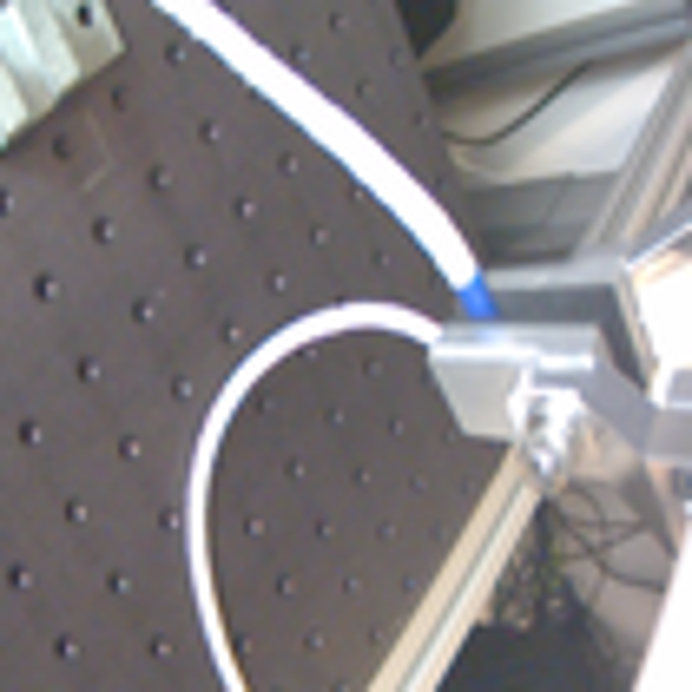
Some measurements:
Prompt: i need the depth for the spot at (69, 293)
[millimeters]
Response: 210 mm or so.

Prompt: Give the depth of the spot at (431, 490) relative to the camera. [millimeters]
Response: 319 mm.

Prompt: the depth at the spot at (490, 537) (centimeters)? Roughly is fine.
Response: 36 cm or so.

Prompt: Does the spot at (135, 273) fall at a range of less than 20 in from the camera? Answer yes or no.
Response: Yes

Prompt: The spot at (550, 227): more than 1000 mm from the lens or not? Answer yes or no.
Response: No

